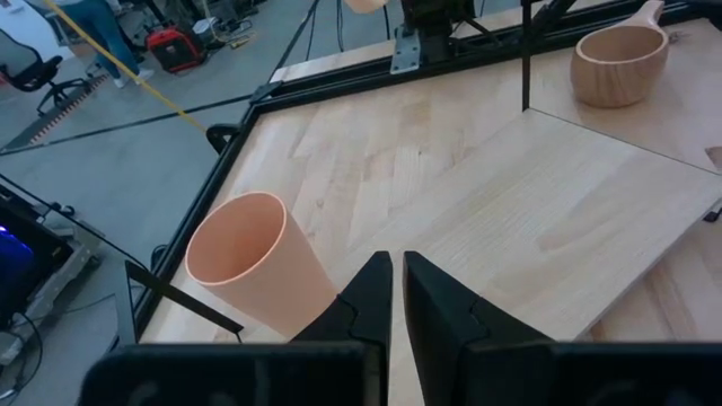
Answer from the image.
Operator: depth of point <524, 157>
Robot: 37.6 cm
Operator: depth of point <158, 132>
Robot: 298.9 cm
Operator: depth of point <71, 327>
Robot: 174.4 cm
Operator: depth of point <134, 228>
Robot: 215.6 cm
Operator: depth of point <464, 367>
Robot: 5.9 cm
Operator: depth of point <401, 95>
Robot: 61.3 cm
